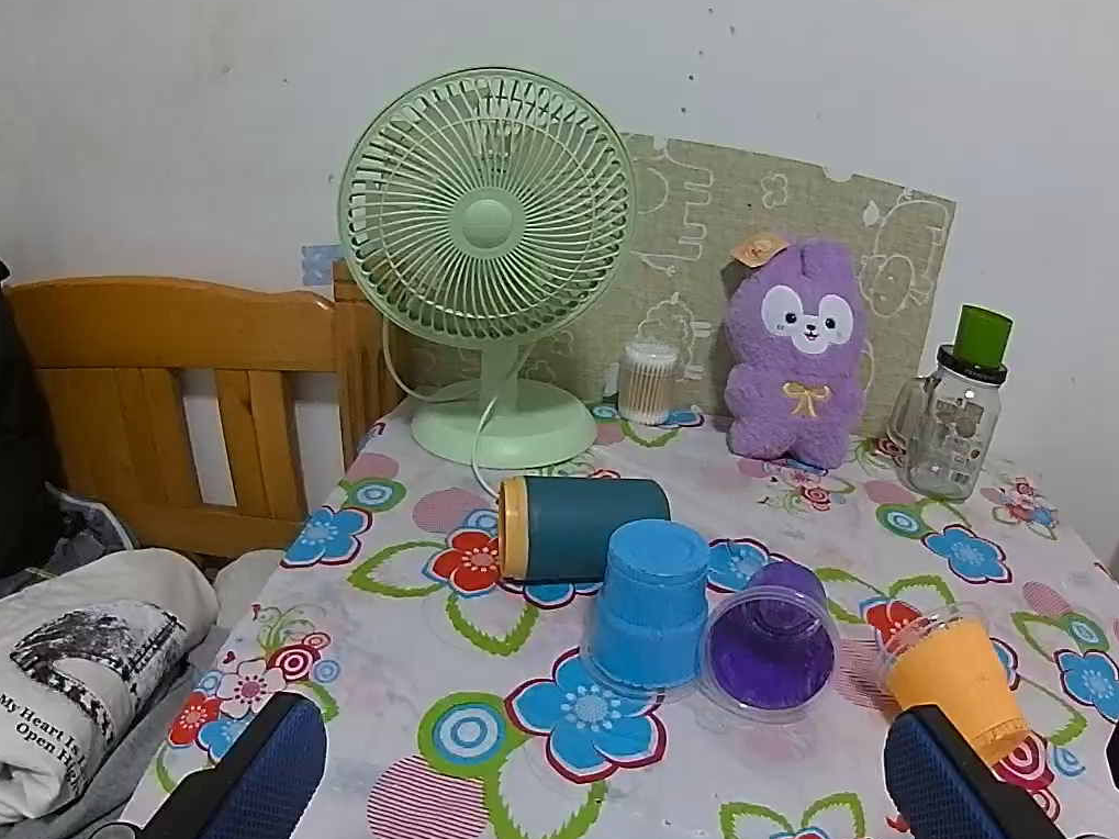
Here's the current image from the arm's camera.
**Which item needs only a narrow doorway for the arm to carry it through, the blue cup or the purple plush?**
The blue cup.

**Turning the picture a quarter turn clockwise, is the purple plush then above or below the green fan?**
Below.

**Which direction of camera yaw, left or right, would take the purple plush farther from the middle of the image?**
Left.

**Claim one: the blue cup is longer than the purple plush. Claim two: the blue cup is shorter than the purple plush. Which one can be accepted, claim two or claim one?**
Claim two.

